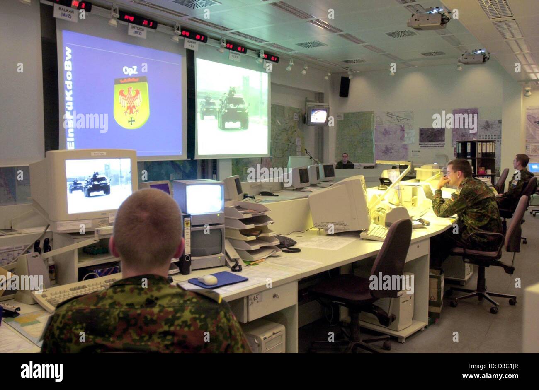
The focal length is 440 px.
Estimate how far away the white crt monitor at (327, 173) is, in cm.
754.7
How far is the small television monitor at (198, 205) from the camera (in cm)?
258.4
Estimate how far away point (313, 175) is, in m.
7.148
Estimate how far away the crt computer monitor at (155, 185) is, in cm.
357.2
